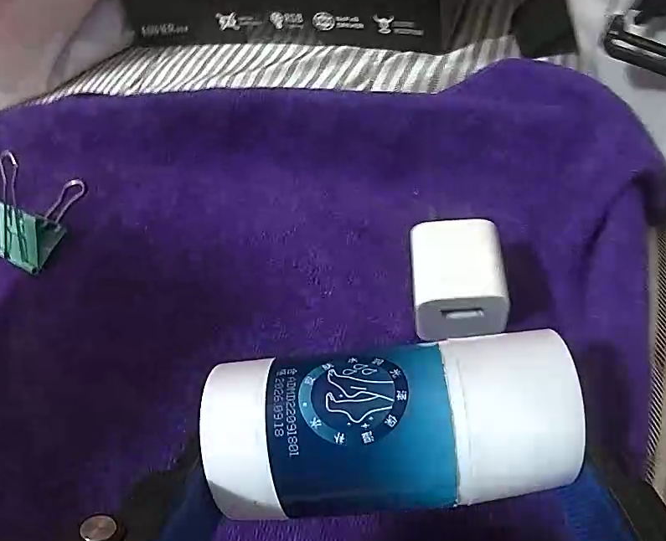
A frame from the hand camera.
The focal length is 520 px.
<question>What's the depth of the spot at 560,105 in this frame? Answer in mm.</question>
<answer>160</answer>
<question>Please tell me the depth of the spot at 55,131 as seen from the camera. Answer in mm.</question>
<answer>235</answer>
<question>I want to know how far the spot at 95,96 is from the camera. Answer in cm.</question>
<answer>22.7</answer>
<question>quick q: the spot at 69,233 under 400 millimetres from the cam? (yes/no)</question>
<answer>yes</answer>
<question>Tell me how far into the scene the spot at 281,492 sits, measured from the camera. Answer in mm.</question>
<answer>93</answer>
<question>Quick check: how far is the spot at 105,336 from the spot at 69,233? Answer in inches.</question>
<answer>2.6</answer>
